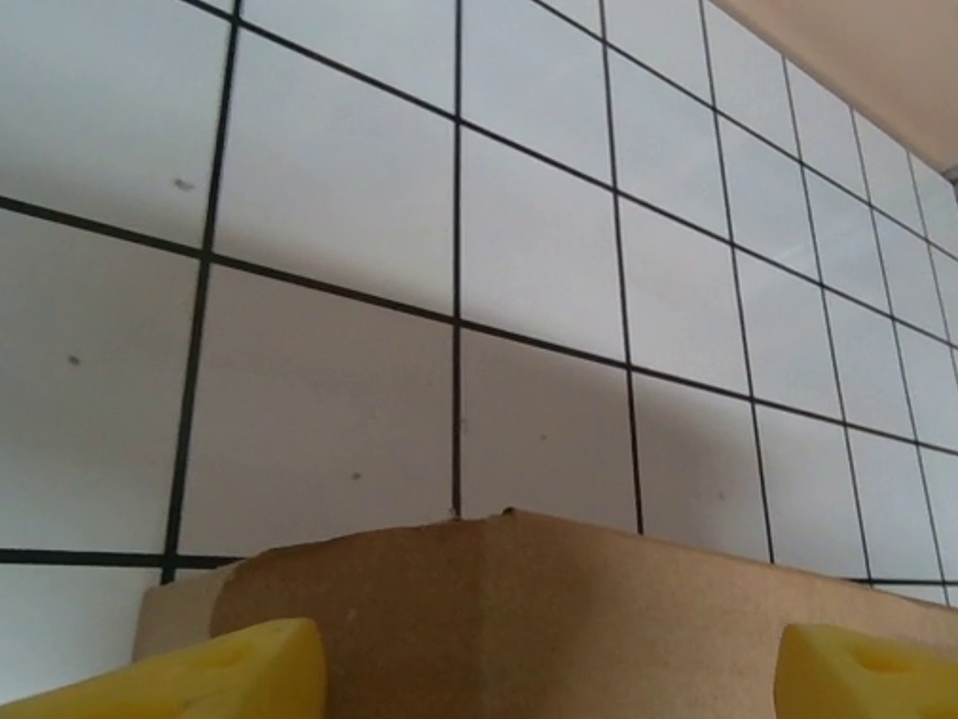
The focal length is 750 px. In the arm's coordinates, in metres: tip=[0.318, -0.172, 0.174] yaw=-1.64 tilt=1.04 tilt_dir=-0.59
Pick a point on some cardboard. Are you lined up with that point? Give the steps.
Cardboard: pixel (539, 674)
Where the gripper would land, going straight down: (544, 659)
Error right in the picture ~ -0.001 m
Error up in the picture ~ -0.002 m
Picture right, in the arm's axes = (cos(yaw), sin(yaw)) = (cos(-1.64), sin(-1.64)) = (-0.069, -0.998)
Picture up, in the arm's axes = (-sin(yaw), cos(yaw)) = (0.998, -0.069)
Move = error right * picture right + error up * picture up = -0.001 * (-0.069, -0.998) + (-0.002) * (0.998, -0.069) = (-0.002, 0.001) m
New position = tip + move = (0.318, -0.172) + (-0.002, 0.001) = (0.316, -0.171) m
Length of the move = sqrt((-0.002)**2 + 0.001**2) = 0.002 m
Lined up (within 0.02 m)? 0.002 < 0.02, so yes
